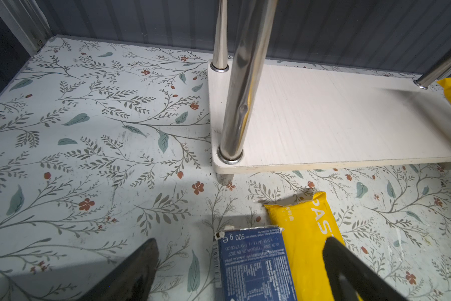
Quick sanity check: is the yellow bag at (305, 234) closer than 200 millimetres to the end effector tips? Yep.
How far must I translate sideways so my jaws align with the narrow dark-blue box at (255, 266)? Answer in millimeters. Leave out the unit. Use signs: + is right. 15
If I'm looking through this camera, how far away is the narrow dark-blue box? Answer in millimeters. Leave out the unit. 166
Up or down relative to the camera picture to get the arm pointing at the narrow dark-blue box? down
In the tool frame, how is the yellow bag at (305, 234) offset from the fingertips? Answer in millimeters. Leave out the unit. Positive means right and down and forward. [75, 83, 72]
